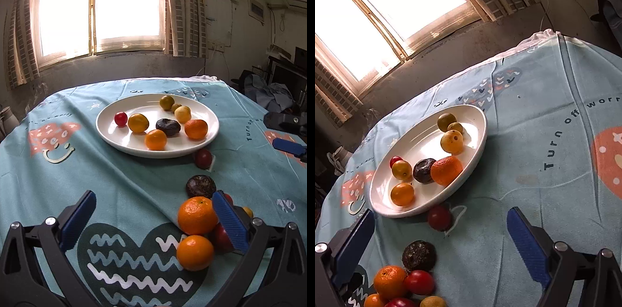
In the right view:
In this image, the depth of the red plum at (x=439, y=217) is roughly 211 mm.
To fit around the red plum at (x=439, y=217), the fingers should spread 31 mm.
